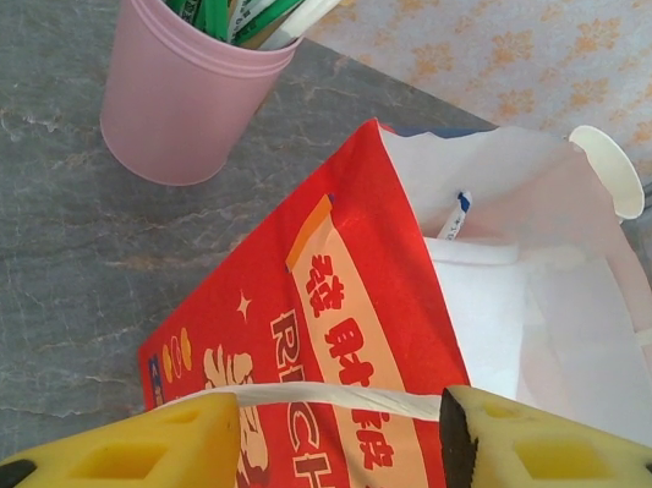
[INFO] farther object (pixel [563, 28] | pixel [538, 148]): Pixel [563, 28].
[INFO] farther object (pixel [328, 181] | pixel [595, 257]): Pixel [595, 257].
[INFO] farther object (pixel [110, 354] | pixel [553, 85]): Pixel [553, 85].
